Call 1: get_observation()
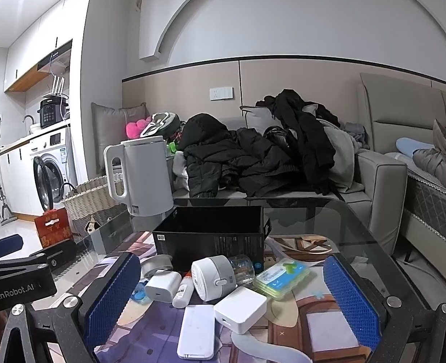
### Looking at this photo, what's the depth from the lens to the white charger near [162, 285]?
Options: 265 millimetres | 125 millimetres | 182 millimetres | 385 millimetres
265 millimetres

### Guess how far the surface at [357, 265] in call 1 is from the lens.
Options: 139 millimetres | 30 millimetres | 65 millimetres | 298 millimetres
298 millimetres

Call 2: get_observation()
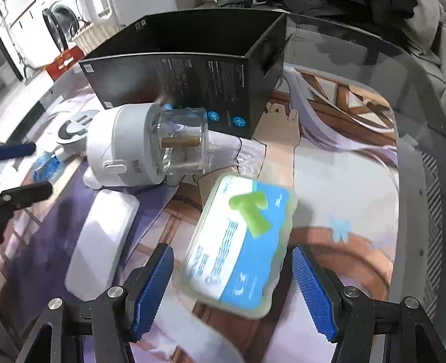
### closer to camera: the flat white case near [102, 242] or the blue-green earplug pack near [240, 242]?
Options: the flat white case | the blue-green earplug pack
the blue-green earplug pack

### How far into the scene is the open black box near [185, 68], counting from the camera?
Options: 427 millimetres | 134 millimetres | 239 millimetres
134 millimetres

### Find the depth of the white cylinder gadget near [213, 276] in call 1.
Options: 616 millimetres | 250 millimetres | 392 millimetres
250 millimetres

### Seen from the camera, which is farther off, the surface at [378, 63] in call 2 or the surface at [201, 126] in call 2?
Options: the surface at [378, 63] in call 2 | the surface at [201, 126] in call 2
the surface at [378, 63] in call 2

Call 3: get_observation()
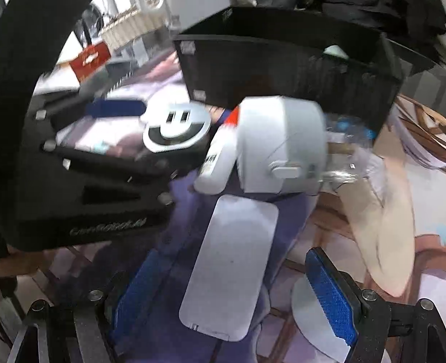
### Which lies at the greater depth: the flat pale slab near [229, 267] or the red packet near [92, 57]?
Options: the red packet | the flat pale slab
the red packet

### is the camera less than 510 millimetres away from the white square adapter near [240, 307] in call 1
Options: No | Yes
Yes

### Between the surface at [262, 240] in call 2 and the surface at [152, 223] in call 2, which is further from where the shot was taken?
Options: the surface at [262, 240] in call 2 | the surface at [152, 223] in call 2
the surface at [152, 223] in call 2

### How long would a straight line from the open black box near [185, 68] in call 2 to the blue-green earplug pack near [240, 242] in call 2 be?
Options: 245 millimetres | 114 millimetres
114 millimetres

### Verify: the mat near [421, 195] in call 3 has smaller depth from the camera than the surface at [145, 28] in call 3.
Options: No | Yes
Yes

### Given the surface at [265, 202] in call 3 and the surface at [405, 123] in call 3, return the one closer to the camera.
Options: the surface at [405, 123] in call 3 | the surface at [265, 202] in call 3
the surface at [265, 202] in call 3

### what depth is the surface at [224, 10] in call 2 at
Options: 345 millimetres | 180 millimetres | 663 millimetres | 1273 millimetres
180 millimetres

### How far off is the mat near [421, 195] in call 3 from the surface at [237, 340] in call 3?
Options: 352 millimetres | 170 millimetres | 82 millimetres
170 millimetres

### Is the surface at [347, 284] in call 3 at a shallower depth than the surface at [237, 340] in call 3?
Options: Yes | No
Yes

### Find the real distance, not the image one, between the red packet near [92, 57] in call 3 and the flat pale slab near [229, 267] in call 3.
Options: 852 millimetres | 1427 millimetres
1427 millimetres

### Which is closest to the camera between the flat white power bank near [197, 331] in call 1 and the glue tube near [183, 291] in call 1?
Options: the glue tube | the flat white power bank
the flat white power bank

